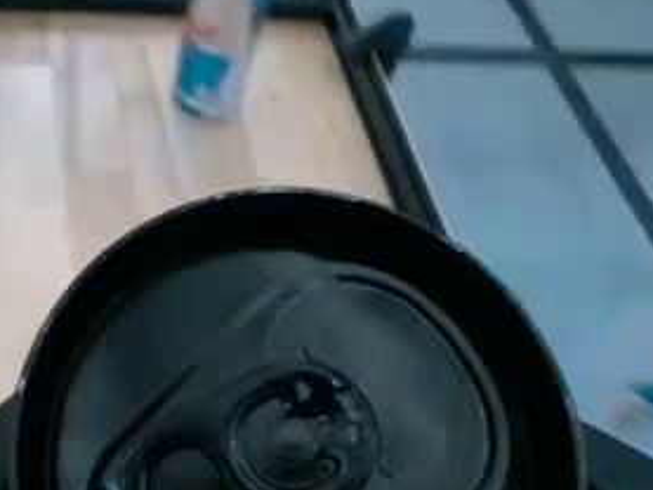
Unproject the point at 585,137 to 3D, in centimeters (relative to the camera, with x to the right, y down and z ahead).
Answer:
(65.8, -27.5, 219.2)

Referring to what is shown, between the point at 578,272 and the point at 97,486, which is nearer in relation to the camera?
the point at 97,486

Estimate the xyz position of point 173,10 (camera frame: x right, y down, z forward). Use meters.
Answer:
(-0.126, -0.191, 0.627)

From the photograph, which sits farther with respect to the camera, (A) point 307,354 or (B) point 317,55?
(B) point 317,55

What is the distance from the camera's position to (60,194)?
0.491 metres

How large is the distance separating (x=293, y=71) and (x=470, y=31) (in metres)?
1.816

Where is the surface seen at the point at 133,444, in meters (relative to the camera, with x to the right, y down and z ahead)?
(-0.021, 0.022, 0.082)

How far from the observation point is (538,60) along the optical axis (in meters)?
2.348

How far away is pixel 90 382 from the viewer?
8.5cm

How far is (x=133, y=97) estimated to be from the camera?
563mm

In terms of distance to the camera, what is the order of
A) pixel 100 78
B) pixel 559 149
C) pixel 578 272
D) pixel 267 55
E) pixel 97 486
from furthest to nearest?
pixel 559 149, pixel 578 272, pixel 267 55, pixel 100 78, pixel 97 486

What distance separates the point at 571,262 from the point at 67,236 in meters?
1.593

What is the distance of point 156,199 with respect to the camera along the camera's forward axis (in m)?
0.514

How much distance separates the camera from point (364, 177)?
588 mm

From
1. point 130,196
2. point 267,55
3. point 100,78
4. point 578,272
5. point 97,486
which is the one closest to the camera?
point 97,486

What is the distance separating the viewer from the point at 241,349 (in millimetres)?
87

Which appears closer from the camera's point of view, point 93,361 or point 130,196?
point 93,361

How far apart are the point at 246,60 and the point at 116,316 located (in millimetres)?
473

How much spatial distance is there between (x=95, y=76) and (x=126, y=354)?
0.519 meters

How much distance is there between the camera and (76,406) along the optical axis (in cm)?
8.4

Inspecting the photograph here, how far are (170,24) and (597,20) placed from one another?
2188 mm

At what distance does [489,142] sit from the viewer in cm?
207.0

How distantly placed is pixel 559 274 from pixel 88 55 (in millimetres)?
1483
